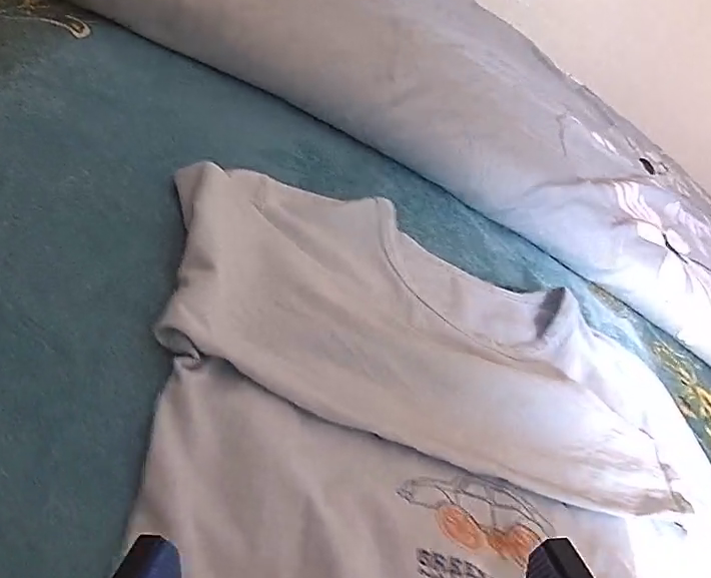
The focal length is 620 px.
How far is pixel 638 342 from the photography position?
52.5 cm

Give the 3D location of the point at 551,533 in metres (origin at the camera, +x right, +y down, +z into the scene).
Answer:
(0.100, 0.121, 0.282)

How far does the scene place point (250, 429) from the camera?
0.238m

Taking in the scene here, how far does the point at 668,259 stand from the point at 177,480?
530mm

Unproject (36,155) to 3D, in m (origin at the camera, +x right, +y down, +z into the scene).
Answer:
(-0.172, -0.078, 0.300)

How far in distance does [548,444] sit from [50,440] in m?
0.265

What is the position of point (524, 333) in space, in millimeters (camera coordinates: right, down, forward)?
(118, 29, 419)

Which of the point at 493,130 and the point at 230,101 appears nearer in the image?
the point at 230,101

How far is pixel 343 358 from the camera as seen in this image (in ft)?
0.952

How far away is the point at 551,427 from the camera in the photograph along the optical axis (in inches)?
13.76

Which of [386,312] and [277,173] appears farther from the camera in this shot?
[277,173]

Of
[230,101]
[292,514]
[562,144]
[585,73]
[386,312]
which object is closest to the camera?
[292,514]

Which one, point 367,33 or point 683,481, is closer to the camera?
point 683,481

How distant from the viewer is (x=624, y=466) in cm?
35.5

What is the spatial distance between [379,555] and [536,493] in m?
0.119

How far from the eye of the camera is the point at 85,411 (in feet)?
0.692

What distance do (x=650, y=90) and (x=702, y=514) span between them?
5.320 ft

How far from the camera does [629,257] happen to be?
539 mm

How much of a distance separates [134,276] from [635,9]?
5.690 ft

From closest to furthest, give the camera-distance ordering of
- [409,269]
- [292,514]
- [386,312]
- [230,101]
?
[292,514], [386,312], [409,269], [230,101]

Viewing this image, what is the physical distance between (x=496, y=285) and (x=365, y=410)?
0.696 feet

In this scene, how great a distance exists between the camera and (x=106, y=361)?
23.3 centimetres

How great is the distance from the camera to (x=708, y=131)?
1.673m
